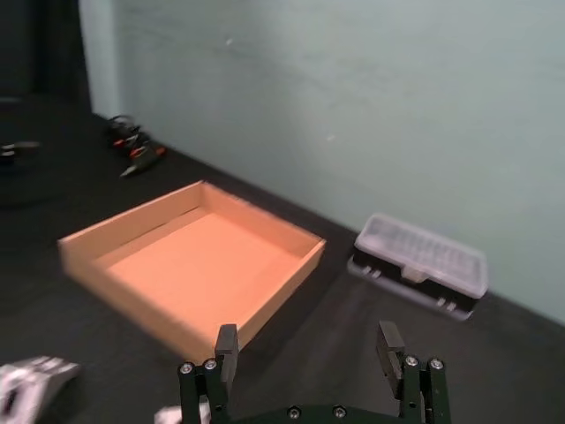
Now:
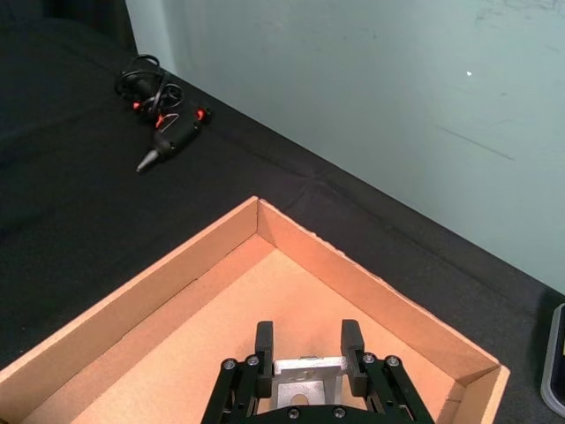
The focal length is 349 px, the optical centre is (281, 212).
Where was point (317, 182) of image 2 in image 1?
[235, 187]
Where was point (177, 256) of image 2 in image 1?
[158, 202]
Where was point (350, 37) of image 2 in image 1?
[258, 115]
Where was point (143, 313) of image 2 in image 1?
[137, 232]
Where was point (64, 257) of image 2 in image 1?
[82, 213]
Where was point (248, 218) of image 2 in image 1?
[195, 194]
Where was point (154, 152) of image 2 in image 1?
[133, 167]
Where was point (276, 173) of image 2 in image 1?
[210, 182]
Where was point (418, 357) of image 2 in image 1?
[287, 255]
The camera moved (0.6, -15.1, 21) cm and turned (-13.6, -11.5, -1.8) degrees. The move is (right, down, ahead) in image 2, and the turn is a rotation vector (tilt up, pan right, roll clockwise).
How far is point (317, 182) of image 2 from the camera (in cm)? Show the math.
In image 1: (235, 187)
Lens distortion: small
Without the rotation = (235, 187) rotated by (13.6, 11.5, 1.8) degrees = (307, 100)
Shift in y = 100 - 182 = -82 px
Pixels from centre = 100 - 212 = -112 px
Depth = (focal length * move down - pixels from centre * move ahead) / shift = (349 * (-15.1) - (-112) * 21) / (-82) = (-5269.9 - (-2352)) / (-82) = -2917.9 / (-82) = 35.6 cm
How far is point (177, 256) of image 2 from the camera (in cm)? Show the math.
In image 1: (158, 202)
Lens distortion: small
Without the rotation = (158, 202) rotated by (13.6, 11.5, 1.8) degrees = (231, 116)
Shift in y = 116 - 256 = -140 px
Pixels from centre = 116 - 212 = -96 px
Depth = (focal length * move down - pixels from centre * move ahead) / shift = (349 * (-15.1) - (-96) * 21) / (-140) = (-5269.9 - (-2016)) / (-140) = -3253.9 / (-140) = 23.2 cm
